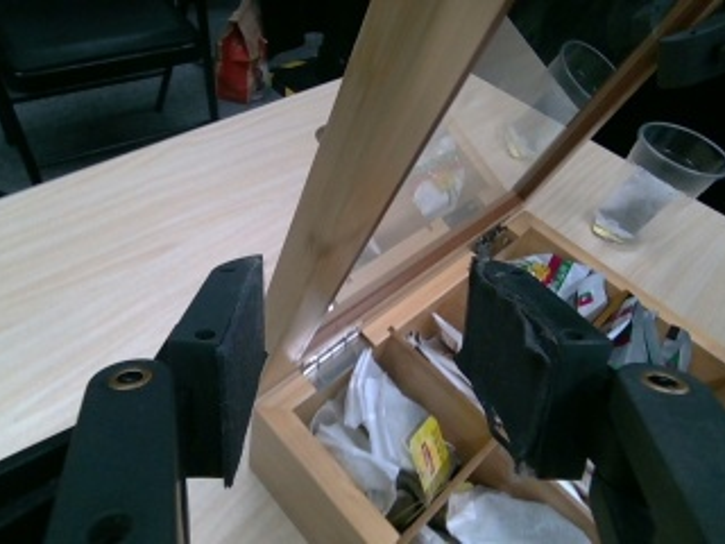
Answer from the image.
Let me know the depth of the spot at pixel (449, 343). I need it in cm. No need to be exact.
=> 28 cm
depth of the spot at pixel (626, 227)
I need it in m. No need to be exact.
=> 0.45 m
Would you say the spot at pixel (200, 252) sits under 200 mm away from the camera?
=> no
